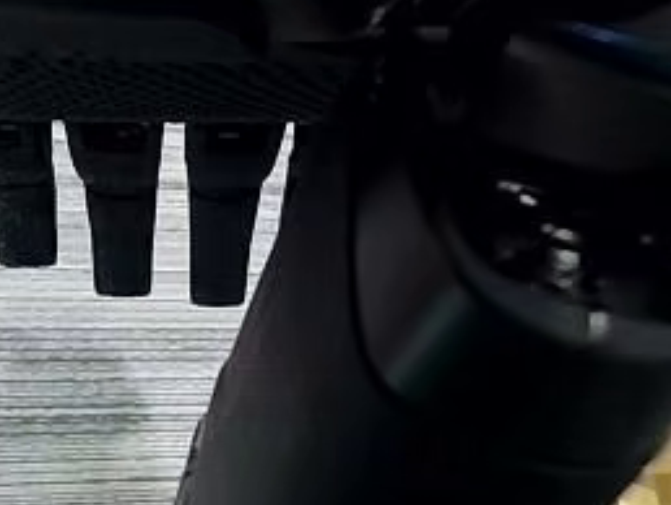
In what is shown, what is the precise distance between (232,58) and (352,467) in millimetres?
34

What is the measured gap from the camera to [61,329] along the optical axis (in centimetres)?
50.9

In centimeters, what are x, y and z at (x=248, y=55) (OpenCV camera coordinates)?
(-0.7, -1.6, 6.3)

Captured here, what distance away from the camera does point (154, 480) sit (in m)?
0.52

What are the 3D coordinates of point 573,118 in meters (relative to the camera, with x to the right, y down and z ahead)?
(0.016, -0.009, 0.058)

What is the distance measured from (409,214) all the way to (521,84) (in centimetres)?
1.2

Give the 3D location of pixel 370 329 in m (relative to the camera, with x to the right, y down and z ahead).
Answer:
(0.002, 0.005, 0.057)

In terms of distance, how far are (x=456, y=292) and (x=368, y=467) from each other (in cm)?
1.7

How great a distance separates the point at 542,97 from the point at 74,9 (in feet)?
0.11

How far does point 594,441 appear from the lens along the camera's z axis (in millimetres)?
58

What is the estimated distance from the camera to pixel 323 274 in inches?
2.36

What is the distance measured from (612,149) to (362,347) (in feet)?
0.07

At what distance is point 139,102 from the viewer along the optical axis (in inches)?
3.00

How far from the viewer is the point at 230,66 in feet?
0.22

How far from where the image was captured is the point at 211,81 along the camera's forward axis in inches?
2.75

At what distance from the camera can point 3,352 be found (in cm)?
49.3

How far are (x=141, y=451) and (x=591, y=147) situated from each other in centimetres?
49.9

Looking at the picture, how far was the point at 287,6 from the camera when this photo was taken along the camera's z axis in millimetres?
56
